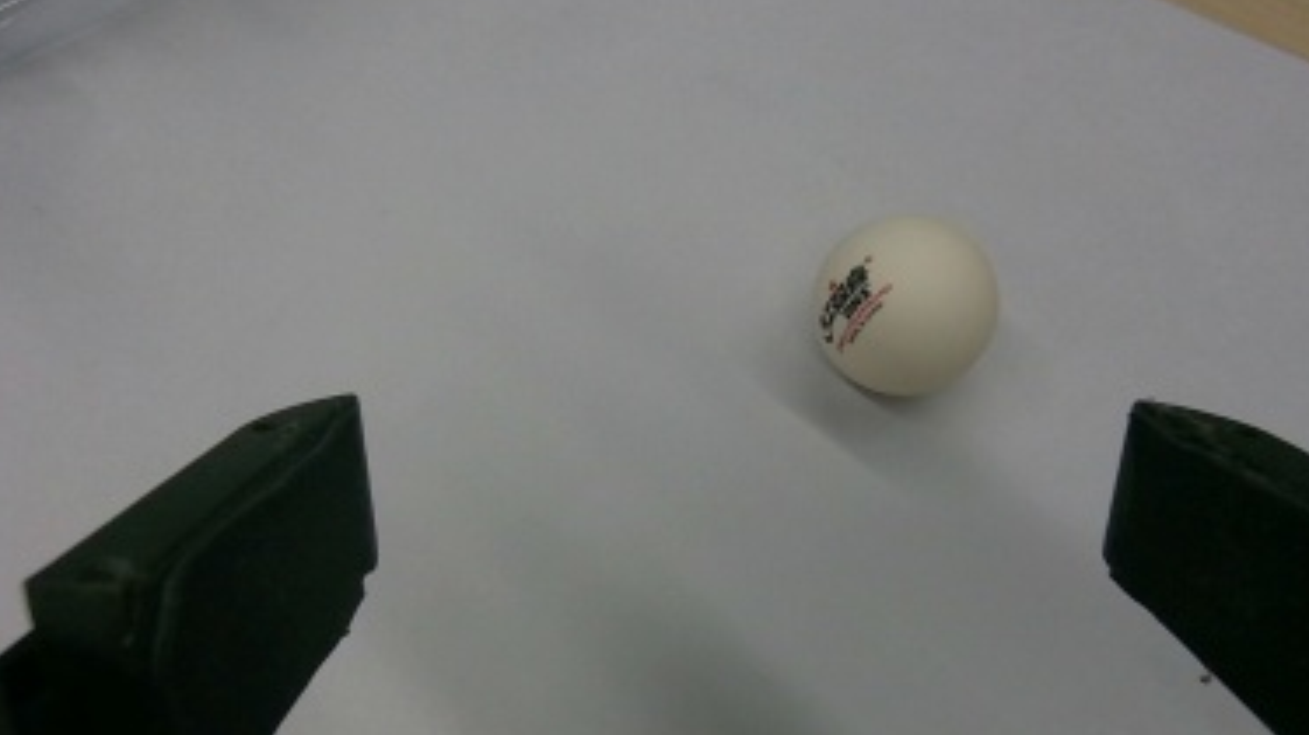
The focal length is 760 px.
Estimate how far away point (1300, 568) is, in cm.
6.8
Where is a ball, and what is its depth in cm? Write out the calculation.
Position in the image: (904, 309)
Edge pixels: (817, 308), (999, 308)
Size in pixels = 999 - 817 = 182 px
Actual size: about 3.7 cm
Distance from the camera = focal length * actual size / size in pixels = 760 * 3.7 / 182 = 15.5 cm
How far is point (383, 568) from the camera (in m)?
0.156
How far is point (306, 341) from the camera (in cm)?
18.2
